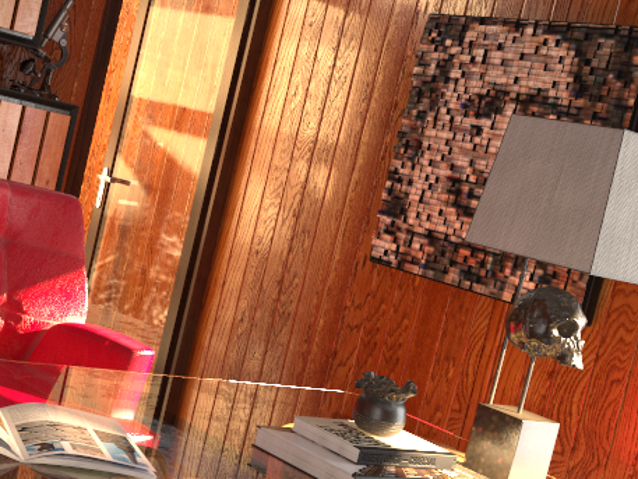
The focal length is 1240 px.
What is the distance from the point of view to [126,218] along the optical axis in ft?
17.6

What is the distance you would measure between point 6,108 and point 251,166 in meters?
1.23

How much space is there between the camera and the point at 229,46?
16.6 feet

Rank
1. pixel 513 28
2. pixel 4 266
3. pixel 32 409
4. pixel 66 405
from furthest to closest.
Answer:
pixel 513 28 → pixel 4 266 → pixel 66 405 → pixel 32 409

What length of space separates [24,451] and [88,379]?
2.24 ft

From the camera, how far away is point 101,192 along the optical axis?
17.9ft

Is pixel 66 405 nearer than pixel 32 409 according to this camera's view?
No

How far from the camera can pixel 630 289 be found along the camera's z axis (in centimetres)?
362

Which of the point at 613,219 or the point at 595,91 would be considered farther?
the point at 595,91

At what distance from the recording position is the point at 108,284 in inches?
212

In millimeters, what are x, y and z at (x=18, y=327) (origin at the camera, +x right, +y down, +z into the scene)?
(-794, 233, 3219)

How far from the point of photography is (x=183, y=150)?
519 cm

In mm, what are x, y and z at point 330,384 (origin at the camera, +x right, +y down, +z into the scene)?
(38, 521, 4461)

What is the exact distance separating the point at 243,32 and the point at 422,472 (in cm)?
309

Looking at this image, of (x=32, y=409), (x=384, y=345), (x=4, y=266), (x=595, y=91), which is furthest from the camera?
(x=384, y=345)

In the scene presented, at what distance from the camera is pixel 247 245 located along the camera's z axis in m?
4.92

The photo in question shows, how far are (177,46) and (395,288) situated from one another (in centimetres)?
164

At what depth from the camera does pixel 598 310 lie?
12.1ft

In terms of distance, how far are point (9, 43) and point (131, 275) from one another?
1.44 meters

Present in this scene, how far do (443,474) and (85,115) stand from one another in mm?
2666

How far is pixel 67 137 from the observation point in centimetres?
421

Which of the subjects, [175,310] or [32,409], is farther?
[175,310]

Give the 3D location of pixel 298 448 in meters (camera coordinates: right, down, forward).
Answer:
(-0.04, 0.38, 2.24)
